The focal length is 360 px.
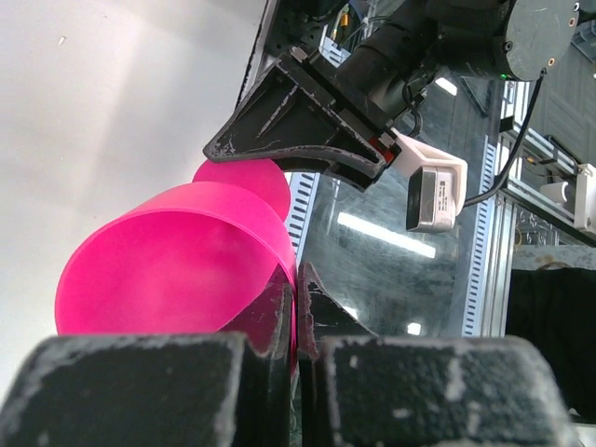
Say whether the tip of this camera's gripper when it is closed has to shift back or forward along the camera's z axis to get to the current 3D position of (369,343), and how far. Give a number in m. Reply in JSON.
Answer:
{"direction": "back", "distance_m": 0.115}

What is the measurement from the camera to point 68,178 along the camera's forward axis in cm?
33.9

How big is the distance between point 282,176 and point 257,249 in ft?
0.355

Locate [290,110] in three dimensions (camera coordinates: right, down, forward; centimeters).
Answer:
(-0.7, -7.7, 24.5)

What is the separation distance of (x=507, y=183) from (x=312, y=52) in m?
0.577

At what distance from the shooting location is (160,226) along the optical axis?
15.1 centimetres

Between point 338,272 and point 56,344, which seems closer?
point 56,344

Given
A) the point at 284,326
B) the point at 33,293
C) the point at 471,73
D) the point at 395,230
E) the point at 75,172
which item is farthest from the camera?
the point at 395,230

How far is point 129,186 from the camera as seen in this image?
36.5 cm

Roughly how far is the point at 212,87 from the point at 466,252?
486 mm

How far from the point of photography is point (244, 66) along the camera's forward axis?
440 millimetres

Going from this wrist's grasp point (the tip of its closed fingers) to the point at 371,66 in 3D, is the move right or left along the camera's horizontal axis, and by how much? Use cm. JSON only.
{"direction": "right", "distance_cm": 5.0}

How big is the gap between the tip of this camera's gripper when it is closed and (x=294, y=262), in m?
0.015

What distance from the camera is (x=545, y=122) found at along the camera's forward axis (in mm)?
2466

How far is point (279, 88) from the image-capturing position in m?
0.246

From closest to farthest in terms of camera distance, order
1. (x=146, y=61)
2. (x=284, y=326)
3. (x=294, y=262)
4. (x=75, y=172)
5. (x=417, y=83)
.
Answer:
(x=284, y=326)
(x=294, y=262)
(x=417, y=83)
(x=75, y=172)
(x=146, y=61)

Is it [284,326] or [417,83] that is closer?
[284,326]

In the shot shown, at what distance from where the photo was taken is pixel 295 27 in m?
0.471

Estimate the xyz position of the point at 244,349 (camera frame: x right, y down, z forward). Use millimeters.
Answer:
(-6, 13, 38)

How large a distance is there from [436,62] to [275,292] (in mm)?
223

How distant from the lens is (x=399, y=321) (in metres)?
0.533

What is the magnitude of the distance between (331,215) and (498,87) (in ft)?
1.629

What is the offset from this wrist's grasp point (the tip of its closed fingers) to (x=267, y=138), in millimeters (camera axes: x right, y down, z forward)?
(-20, -76, 95)

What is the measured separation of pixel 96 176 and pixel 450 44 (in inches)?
12.85

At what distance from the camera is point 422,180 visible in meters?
0.237

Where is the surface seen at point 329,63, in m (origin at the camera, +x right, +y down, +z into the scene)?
(0.019, -0.104, 0.234)
